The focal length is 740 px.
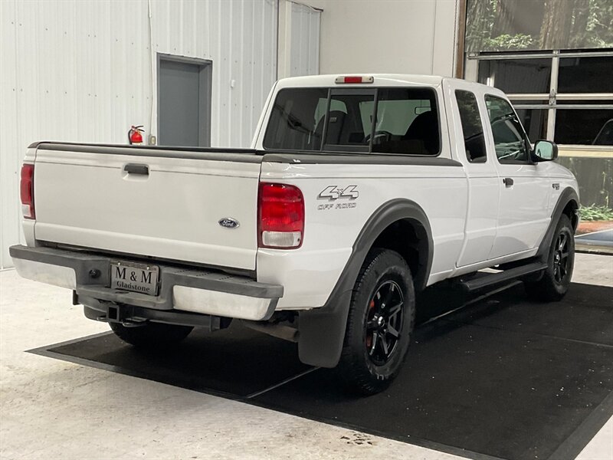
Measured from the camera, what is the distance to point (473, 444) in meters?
3.46

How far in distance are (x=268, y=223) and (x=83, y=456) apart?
1.31 metres

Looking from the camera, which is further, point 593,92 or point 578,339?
point 593,92

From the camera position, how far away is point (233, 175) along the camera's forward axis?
3367 mm

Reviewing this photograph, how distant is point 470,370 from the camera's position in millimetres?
4652

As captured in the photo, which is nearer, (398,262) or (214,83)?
(398,262)

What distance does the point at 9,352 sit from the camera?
15.8 ft

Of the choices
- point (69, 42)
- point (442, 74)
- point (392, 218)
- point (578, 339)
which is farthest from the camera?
point (442, 74)

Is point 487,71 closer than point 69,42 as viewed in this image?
No

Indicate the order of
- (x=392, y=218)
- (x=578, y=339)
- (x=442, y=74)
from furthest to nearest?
1. (x=442, y=74)
2. (x=578, y=339)
3. (x=392, y=218)

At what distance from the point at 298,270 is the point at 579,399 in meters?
1.92

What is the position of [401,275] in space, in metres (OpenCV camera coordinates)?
(0.54, 0.26, 4.19)

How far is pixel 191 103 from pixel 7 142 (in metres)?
3.15

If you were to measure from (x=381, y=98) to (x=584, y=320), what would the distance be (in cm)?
271

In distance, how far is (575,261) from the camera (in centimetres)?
989

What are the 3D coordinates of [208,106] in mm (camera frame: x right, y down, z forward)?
(-1381, -1736, 10312)

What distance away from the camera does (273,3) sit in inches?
452

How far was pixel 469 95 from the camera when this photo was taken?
5.22 meters

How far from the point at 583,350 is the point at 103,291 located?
3.39m

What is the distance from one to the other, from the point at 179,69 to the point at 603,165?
20.9 feet

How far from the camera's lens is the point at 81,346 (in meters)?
5.02

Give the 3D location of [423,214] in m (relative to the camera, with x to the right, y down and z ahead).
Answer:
(0.68, -0.09, 4.28)

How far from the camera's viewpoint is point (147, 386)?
4.19 meters
